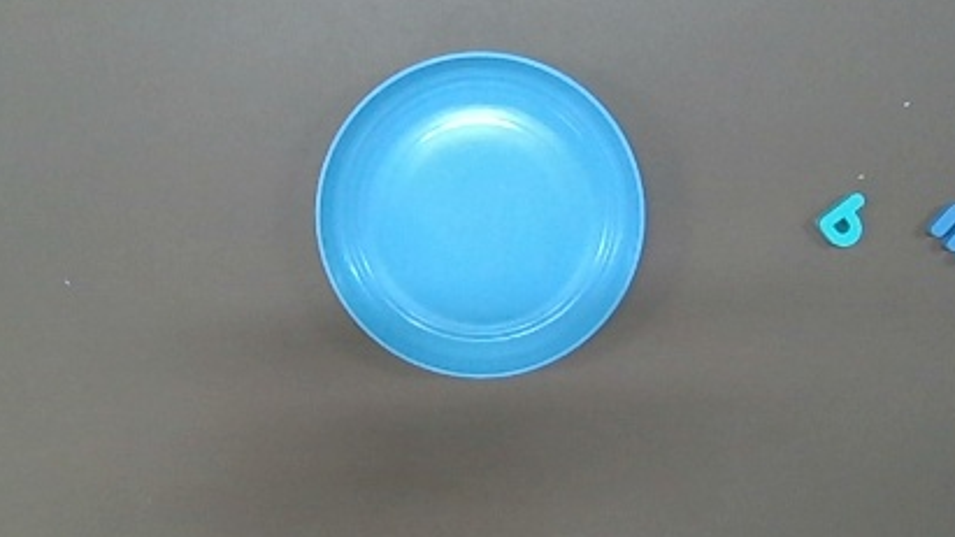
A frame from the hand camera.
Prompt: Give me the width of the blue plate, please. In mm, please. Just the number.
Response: 198

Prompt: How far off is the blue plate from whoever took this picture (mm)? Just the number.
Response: 560

